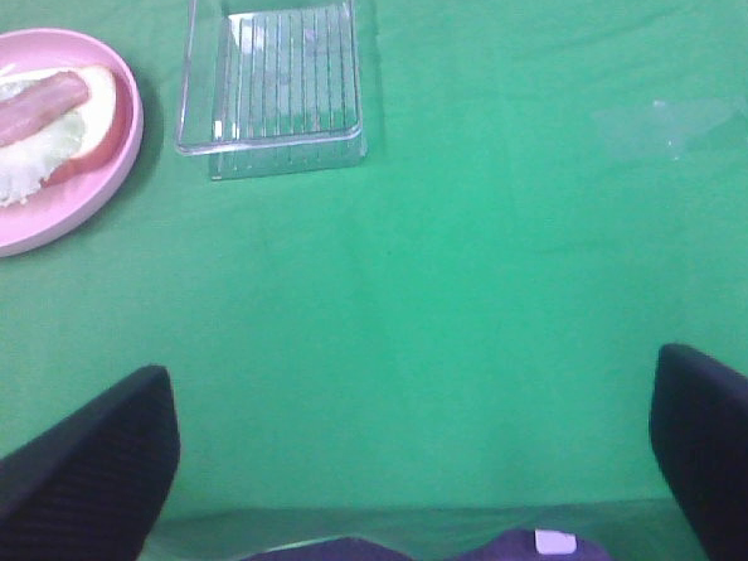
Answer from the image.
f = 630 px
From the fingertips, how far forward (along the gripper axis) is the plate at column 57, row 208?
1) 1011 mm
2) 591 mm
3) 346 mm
3
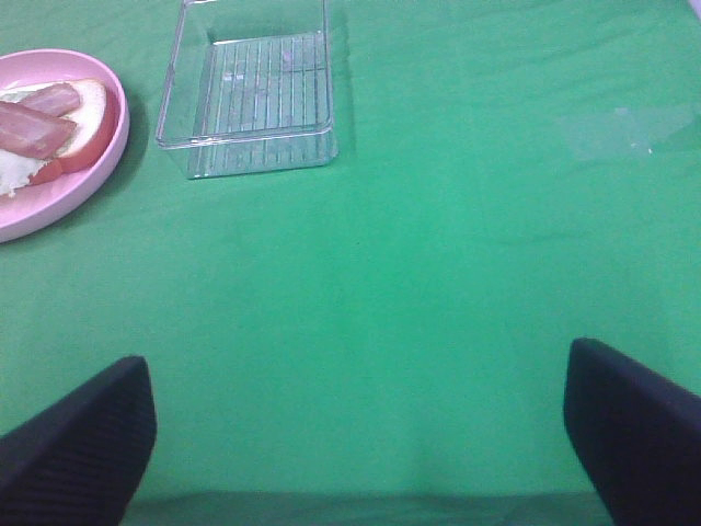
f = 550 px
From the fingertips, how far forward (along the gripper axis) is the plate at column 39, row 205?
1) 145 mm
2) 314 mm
2
